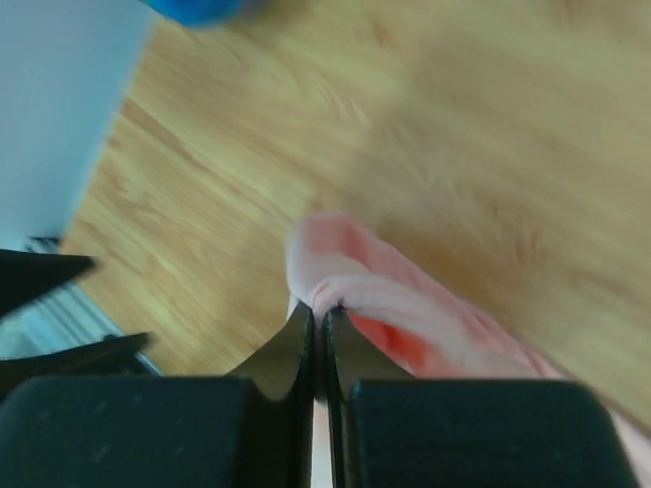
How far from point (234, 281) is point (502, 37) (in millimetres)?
358

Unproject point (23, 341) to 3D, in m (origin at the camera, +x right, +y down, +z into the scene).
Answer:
(-0.468, 0.152, 0.628)

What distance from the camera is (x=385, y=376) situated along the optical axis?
0.247 feet

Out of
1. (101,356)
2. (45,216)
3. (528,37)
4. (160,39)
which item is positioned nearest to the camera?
(101,356)

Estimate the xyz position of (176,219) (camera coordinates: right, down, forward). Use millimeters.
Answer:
(-183, -30, 504)

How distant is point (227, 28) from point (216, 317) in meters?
0.334

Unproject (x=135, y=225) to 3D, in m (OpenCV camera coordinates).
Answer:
(-0.246, -0.023, 0.532)

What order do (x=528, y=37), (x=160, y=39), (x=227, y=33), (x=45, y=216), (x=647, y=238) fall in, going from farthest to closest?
1. (x=45, y=216)
2. (x=160, y=39)
3. (x=227, y=33)
4. (x=528, y=37)
5. (x=647, y=238)

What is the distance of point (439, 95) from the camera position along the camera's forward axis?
0.375m

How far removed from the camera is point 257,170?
0.455 meters

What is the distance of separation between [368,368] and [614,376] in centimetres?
33.9

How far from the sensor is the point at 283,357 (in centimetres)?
8.5

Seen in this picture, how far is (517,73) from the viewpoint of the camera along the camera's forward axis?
348 millimetres

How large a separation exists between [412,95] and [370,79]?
0.150 feet

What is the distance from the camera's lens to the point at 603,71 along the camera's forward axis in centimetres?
32.3

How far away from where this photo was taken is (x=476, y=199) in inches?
14.30

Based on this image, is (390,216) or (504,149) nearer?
(504,149)

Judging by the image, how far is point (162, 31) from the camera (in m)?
0.509

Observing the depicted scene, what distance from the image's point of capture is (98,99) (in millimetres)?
563

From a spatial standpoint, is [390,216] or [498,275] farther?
[390,216]

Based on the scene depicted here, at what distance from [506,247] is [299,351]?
1.020ft

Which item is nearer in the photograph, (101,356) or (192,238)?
(101,356)
